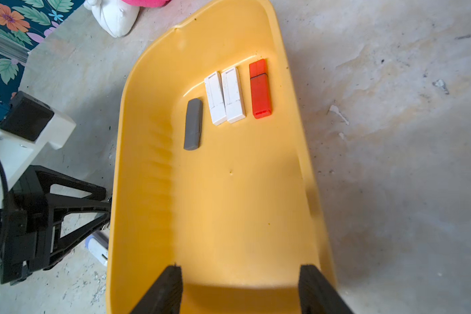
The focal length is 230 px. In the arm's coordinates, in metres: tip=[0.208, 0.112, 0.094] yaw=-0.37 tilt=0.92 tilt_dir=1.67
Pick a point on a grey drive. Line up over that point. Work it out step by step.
Grey drive: at (193, 123)
Spot straight below the gripper: (292, 258)
Error right in the image ≈ -0.096 m
Error up in the image ≈ 0.120 m
Image right, in the arm's axes = (cos(yaw), sin(yaw)) = (cos(-0.37), sin(-0.37)) = (0.932, -0.362)
Image up, in the arm's axes = (-sin(yaw), cos(yaw)) = (0.362, 0.932)
Move = error right × image right + error up × image up = -0.096 × (0.932, -0.362) + 0.120 × (0.362, 0.932) = (-0.046, 0.147) m
Goal = tip + move = (0.208, 0.112) + (-0.046, 0.147) = (0.162, 0.259) m
Distance to move = √((-0.046)² + 0.147²) = 0.154 m
Lined up already (within 0.02 m)? 0.154 ≥ 0.02, so no
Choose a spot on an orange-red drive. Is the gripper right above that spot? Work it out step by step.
Orange-red drive: at (260, 89)
Spot straight below the gripper: (292, 258)
Error right in the image ≈ -0.016 m
Error up in the image ≈ 0.134 m
Image right, in the arm's axes = (cos(yaw), sin(yaw)) = (cos(-0.37), sin(-0.37)) = (0.932, -0.362)
Image up, in the arm's axes = (-sin(yaw), cos(yaw)) = (0.362, 0.932)
Move = error right × image right + error up × image up = -0.016 × (0.932, -0.362) + 0.134 × (0.362, 0.932) = (0.034, 0.131) m
Goal = tip + move = (0.208, 0.112) + (0.034, 0.131) = (0.242, 0.243) m
Distance to move = √(0.034² + 0.131²) = 0.135 m
Lined up (within 0.02 m)? 0.135 ≥ 0.02, so no
